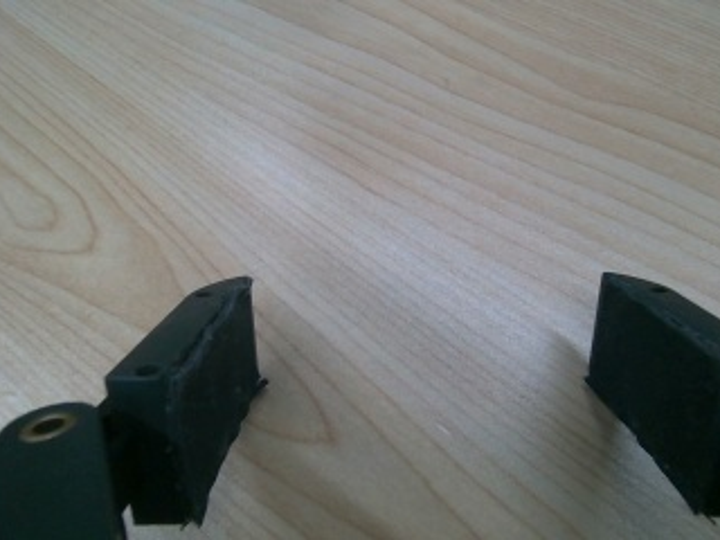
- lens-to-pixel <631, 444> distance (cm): 10
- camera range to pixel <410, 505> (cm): 9
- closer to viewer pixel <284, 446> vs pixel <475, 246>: pixel <284, 446>
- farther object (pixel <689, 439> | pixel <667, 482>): pixel <667, 482>
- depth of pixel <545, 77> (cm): 15
